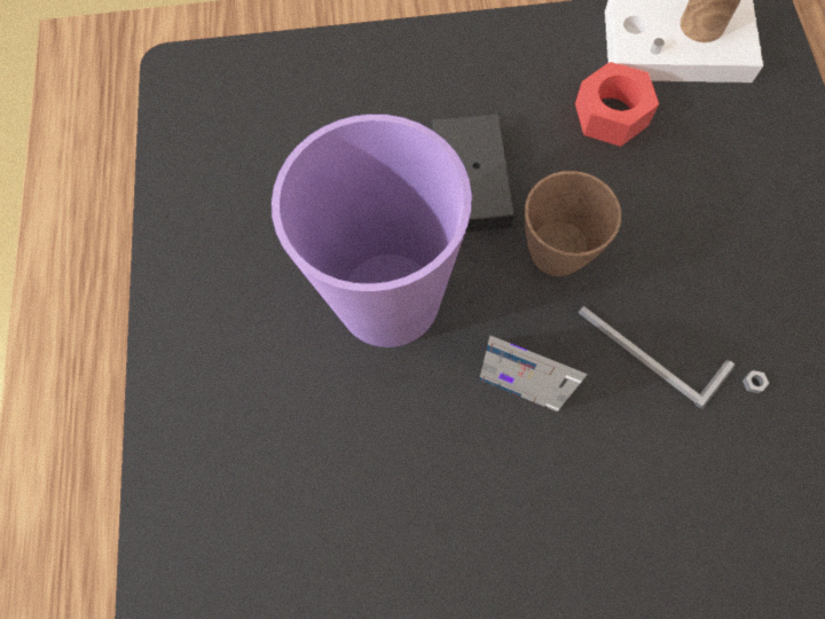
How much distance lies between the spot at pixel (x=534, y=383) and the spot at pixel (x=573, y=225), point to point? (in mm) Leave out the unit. 102
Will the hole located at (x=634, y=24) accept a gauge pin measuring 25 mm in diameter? No
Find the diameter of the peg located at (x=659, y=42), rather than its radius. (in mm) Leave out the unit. 6
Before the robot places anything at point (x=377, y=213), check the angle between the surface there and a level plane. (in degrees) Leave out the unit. 84
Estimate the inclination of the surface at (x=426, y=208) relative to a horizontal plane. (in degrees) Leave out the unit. 84
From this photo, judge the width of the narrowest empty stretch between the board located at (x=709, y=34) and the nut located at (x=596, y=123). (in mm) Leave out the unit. 5
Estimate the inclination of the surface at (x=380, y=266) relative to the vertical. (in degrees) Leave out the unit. 90
